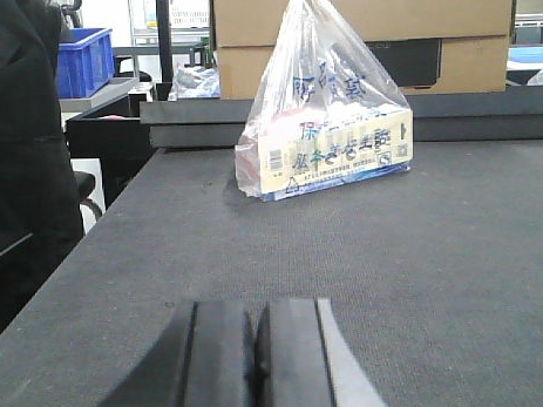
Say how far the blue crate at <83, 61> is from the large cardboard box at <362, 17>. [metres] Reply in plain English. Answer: Straight-line distance, the blue crate at <83, 61> to the large cardboard box at <362, 17>: 0.861 metres.
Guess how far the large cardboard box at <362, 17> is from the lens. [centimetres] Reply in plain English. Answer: Relative to the camera, the large cardboard box at <362, 17> sits at a depth of 86.8 centimetres.
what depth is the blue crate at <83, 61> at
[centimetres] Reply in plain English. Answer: From the viewpoint of this photo, the blue crate at <83, 61> is 145.8 centimetres away.
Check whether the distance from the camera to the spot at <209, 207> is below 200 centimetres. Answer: yes
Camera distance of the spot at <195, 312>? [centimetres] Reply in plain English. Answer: The spot at <195, 312> has a depth from the camera of 10.0 centimetres.
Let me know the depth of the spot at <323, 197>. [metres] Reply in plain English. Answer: Looking through the camera, the spot at <323, 197> is about 0.689 metres away.
